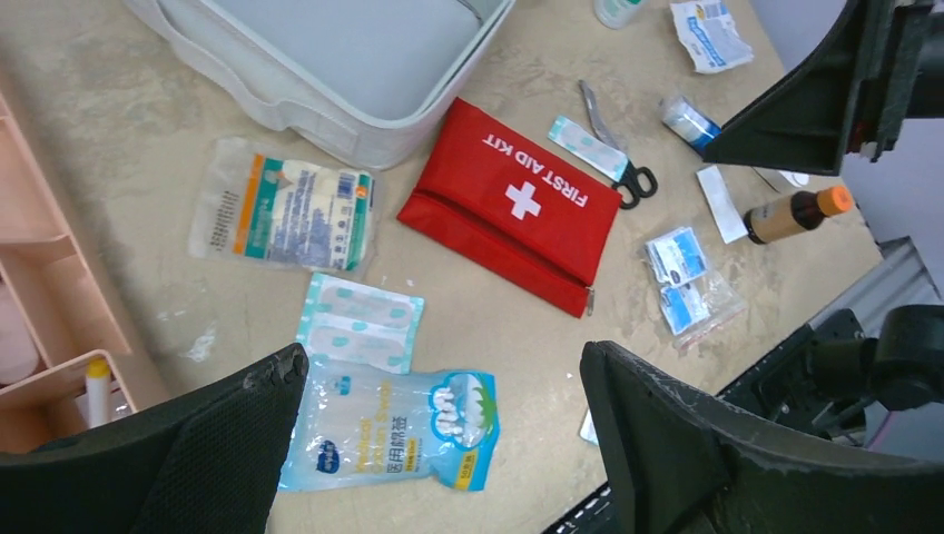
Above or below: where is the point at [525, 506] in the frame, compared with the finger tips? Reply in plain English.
The point at [525, 506] appears below the finger tips in the frame.

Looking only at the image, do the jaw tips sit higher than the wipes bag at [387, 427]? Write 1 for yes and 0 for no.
1.

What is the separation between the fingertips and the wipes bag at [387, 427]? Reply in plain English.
The gap between the jaw tips and the wipes bag at [387, 427] is about 0.225 m.

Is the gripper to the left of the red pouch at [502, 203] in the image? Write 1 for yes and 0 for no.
1

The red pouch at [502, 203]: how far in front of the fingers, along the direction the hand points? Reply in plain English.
Moving straight along its axis, the tool tip reaches the level of the red pouch at [502, 203] after 0.242 m.

